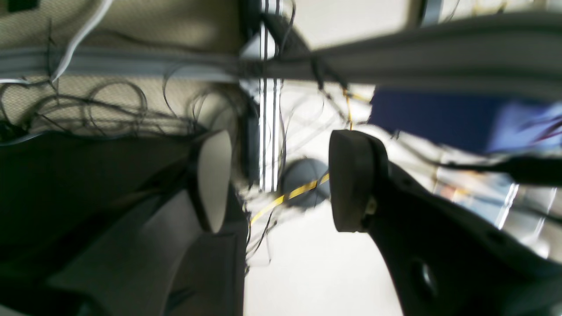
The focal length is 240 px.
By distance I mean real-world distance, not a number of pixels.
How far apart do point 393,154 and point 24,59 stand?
1.164m

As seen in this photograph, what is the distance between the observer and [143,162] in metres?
0.462

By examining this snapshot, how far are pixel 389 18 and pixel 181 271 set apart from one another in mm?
1030

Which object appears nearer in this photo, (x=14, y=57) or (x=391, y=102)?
(x=391, y=102)

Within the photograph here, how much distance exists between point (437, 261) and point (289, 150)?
784 mm

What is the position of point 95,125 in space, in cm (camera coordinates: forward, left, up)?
(60.4, 48.6, 8.9)

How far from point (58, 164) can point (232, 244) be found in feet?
1.195

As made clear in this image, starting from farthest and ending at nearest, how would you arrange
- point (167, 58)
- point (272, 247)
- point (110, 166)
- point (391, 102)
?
1. point (272, 247)
2. point (167, 58)
3. point (110, 166)
4. point (391, 102)

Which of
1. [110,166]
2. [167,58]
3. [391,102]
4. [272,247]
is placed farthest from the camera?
[272,247]

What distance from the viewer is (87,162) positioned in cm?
43.3

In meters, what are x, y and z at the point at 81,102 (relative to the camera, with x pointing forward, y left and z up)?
(0.580, 0.502, 0.143)

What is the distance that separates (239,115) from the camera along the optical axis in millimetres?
732

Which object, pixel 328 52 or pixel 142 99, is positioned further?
pixel 142 99

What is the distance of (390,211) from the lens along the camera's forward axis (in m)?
0.082

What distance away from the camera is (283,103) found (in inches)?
31.16

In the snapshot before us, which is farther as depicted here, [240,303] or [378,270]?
[378,270]

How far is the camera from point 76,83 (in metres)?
0.569

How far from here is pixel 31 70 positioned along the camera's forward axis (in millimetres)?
509

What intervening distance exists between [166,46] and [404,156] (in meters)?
0.968

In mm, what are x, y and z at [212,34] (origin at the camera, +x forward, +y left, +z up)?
(653, 202, 346)

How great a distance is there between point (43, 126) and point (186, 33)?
16.27 inches

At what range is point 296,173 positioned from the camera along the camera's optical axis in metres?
0.862

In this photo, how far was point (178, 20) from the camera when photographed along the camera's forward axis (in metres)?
0.620
